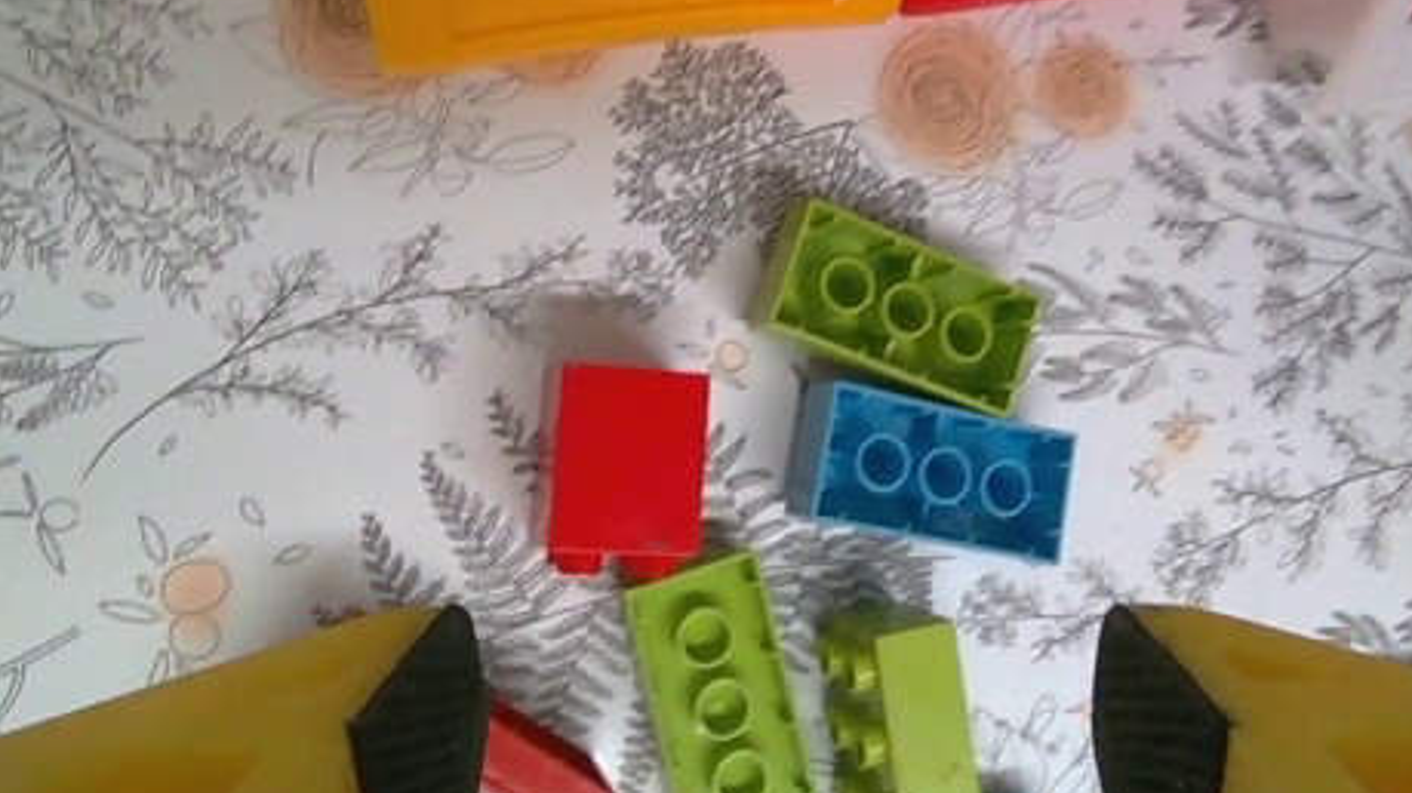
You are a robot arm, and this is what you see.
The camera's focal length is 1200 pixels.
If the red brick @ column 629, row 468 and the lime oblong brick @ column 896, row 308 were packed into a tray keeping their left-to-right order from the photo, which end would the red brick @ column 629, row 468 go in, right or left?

Left

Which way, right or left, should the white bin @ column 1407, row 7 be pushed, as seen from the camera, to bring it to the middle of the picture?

Left

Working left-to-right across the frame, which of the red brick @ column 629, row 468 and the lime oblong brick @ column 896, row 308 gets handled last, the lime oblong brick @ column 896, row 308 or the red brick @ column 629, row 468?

The lime oblong brick

